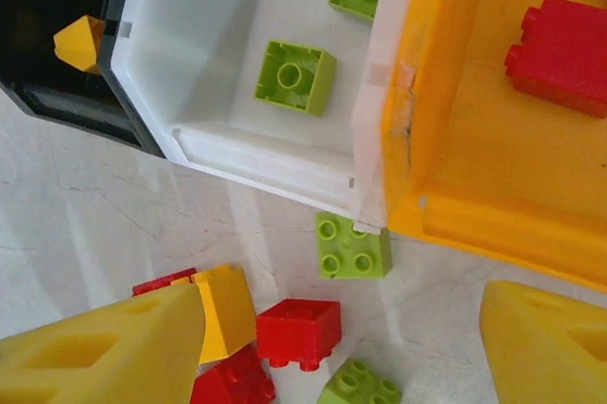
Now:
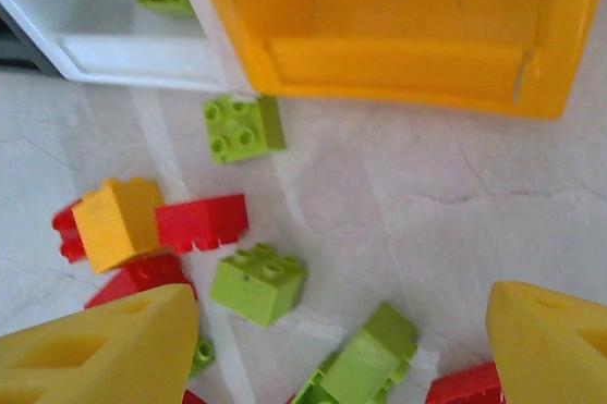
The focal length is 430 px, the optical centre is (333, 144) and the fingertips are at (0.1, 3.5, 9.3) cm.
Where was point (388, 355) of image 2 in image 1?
out of view
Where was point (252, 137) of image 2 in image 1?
[370, 264]
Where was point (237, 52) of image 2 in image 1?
[386, 202]
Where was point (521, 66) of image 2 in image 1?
out of view
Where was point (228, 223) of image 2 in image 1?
[328, 341]
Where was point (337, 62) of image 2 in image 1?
[487, 227]
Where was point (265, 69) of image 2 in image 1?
[410, 219]
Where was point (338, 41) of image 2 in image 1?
[499, 213]
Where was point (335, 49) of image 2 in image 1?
[495, 220]
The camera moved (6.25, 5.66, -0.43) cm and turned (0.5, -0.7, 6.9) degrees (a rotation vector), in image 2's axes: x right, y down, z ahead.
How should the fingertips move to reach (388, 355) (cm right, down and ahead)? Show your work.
Same point in image 1: out of view, so can't triangulate
Depth: about 16.1 cm
Right of the camera = (x - centre x) * depth / focal length = (388 - 333) * 16.1 / 430 = 2.1 cm
Down from the camera = (y - centre y) * depth / focal length = (355 - 144) * 16.1 / 430 = 7.9 cm
Offset = (right, down, depth) - fingertips = (2.1, 7.9, 16.1) - (0.1, 3.5, 9.3) = (2.0, 4.4, 6.8) cm
Is that point where the fingertips would close? no
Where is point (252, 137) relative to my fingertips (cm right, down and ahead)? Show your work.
Same point in image 1: (370, 264)
Lens distortion: small
With the camera's turn undone = (370, 264) rotated by (-0.5, 0.7, -6.9) degrees = (390, 263)
Disparity in x = 390 - 252 = 138 px
Pixels from centre = 390 - 333 = 57 px
Depth = (focal length * move right - pixels from centre * move ahead) / disparity = (430 * 6.25 - 57 * (-0.43)) / 138 = (2687.5 - (-24.51)) / 138 = 2712.01 / 138 = 19.7 cm
Right of the camera = (x - centre x) * depth / focal length = (252 - 333) * 19.7 / 430 = -3.7 cm
Down from the camera = (y - centre y) * depth / focal length = (137 - 144) * 19.7 / 430 = -0.3 cm
Offset = (right, down, depth) - fingertips = (-3.7, -0.3, 19.7) - (0.1, 3.5, 9.3) = (-3.8, -3.8, 10.4) cm
Is that point where the fingertips would close? no
